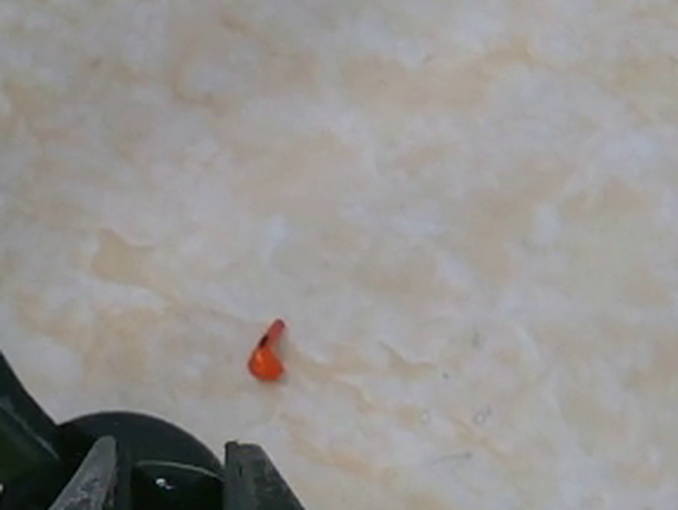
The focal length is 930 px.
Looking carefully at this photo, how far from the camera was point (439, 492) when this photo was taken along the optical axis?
403 mm

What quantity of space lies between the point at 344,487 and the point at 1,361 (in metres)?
0.24

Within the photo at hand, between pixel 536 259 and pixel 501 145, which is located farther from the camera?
pixel 501 145

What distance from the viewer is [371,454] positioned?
41.0cm

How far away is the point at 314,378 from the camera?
0.43m

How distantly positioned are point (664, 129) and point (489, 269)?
5.24 inches

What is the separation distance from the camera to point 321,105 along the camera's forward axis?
1.702ft

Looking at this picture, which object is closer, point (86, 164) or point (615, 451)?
point (615, 451)

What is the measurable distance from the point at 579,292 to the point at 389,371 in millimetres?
102

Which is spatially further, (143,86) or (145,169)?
(143,86)

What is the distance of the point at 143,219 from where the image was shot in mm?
472

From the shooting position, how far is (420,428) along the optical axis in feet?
1.38

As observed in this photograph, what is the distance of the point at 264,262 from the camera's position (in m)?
0.46

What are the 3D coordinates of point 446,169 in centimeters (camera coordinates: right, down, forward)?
(5.4, -4.3, 49.9)

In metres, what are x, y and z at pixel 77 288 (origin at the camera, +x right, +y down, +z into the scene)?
(-0.129, 0.016, 0.447)

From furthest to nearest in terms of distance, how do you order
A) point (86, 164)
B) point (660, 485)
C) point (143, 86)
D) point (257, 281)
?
point (143, 86)
point (86, 164)
point (257, 281)
point (660, 485)

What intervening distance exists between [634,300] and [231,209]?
200 mm

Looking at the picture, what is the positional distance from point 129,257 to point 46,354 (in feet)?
0.21

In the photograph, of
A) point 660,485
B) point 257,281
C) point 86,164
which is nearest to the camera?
point 660,485

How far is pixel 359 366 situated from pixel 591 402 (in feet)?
0.34

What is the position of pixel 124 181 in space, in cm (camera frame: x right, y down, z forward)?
(-11.3, -3.9, 48.3)

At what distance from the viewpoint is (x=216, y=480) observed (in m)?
0.14

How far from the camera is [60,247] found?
45.9 centimetres
